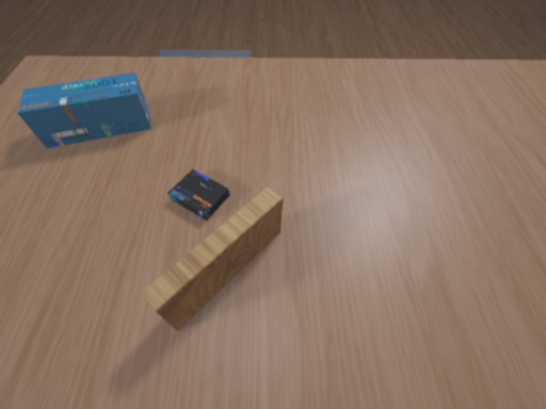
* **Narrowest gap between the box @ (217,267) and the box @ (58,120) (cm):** 22
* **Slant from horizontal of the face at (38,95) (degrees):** 0
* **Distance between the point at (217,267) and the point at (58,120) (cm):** 29
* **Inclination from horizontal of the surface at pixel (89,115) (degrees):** 90
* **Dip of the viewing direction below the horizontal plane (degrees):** 55
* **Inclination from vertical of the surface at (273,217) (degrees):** 0
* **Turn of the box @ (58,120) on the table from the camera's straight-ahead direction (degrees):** 71
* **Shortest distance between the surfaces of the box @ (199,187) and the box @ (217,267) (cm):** 5
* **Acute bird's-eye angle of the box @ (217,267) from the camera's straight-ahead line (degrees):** 41
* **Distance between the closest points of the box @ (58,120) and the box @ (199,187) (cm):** 11
